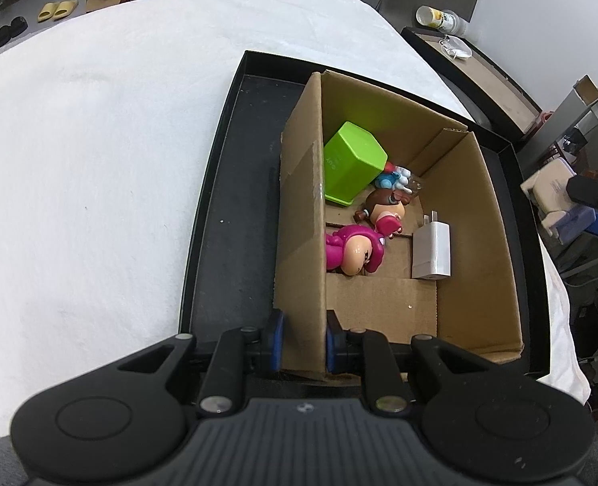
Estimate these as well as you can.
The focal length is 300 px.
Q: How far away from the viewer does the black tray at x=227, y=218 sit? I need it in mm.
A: About 228 mm
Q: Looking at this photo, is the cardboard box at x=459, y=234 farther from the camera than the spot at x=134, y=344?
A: Yes
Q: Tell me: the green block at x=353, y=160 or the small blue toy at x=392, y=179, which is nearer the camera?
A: The green block
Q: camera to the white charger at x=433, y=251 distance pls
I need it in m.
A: About 0.224 m
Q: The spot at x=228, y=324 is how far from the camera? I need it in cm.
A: About 20.0 cm
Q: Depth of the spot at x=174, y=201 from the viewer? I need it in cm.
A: About 22.5 cm
